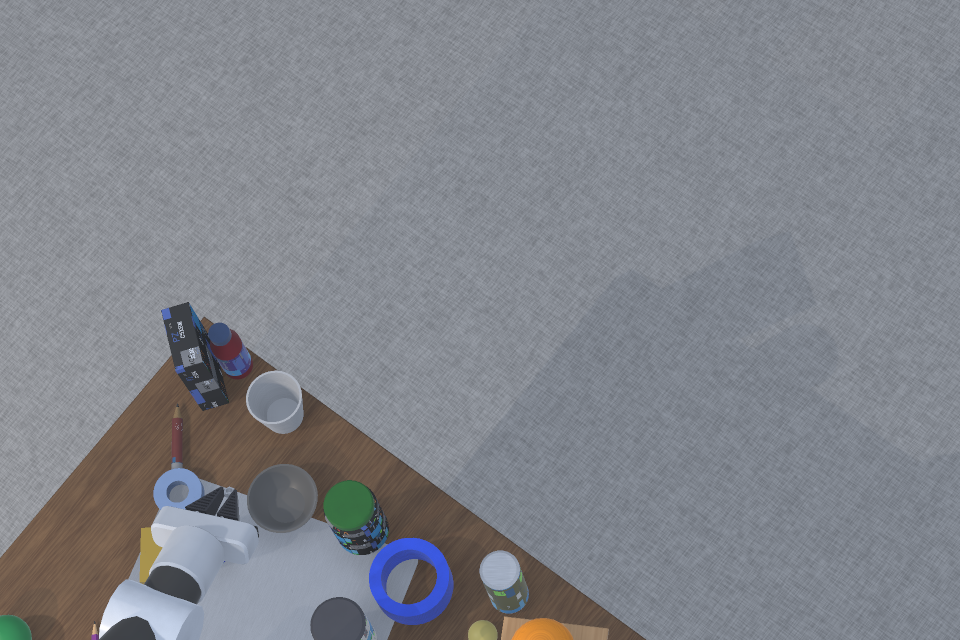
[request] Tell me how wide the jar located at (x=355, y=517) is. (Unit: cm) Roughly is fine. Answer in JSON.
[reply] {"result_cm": 7}
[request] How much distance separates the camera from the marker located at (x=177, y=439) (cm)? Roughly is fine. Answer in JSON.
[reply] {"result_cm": 340}
